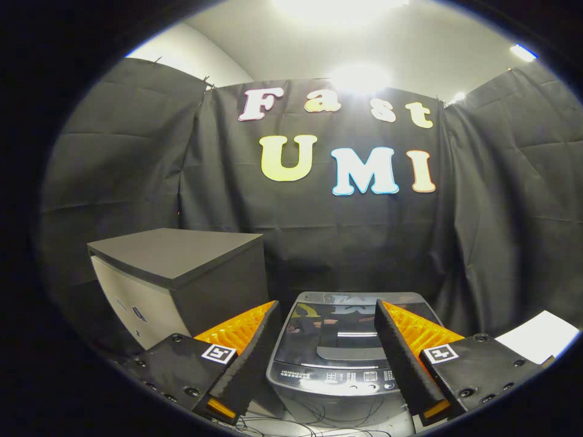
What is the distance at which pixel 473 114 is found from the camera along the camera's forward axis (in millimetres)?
488

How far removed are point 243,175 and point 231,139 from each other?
0.610 ft

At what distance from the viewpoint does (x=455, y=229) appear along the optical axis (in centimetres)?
56.9

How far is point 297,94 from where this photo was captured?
69.6 cm

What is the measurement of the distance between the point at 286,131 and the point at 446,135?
2.342 feet

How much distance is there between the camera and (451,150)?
59.2 cm

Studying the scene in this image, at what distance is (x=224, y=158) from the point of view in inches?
27.62

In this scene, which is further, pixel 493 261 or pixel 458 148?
pixel 458 148

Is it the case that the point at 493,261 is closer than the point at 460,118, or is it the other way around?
the point at 493,261

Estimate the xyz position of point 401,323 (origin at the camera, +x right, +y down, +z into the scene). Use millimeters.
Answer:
(65, 77, 92)

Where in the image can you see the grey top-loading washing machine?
(336, 376)

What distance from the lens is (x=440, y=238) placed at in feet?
1.948

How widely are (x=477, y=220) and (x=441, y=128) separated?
50.8 cm

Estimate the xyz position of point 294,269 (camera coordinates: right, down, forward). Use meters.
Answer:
(0.005, 0.200, 0.649)

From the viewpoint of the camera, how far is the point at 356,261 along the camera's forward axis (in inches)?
24.69

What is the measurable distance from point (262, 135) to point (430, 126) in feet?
2.434

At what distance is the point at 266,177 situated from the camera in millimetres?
687
